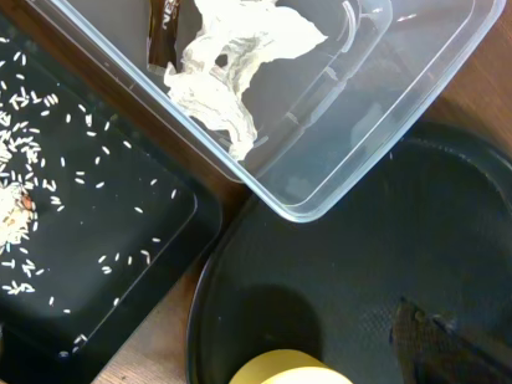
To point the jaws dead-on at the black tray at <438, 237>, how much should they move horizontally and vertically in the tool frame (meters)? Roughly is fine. 0.22 right; 0.14 down
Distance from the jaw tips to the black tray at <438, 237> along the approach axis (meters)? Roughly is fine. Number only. 0.24
